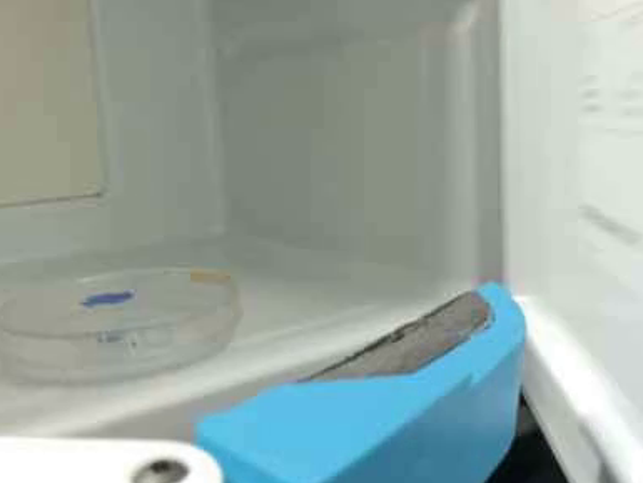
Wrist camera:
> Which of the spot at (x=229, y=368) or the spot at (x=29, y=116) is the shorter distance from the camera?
spot at (x=229, y=368)
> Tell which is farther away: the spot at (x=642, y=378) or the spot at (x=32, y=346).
spot at (x=32, y=346)
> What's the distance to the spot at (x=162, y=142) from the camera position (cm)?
53.0
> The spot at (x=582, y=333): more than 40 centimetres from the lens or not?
no
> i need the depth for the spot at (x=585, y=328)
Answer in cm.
22.3
